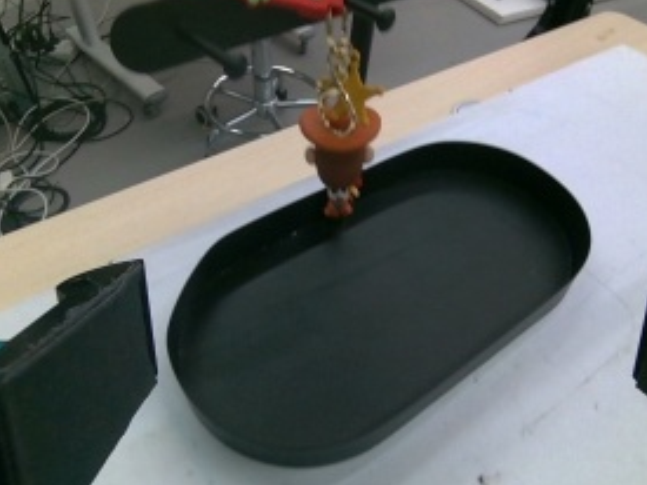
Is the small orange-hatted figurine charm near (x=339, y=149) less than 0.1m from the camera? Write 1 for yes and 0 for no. 0
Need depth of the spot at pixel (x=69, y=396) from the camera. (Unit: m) 0.069m.
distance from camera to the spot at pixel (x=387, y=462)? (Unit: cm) 26.8cm.
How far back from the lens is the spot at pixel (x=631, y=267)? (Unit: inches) 14.2in.
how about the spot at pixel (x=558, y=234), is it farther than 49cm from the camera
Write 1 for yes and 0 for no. 0
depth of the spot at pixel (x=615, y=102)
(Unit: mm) 501mm.
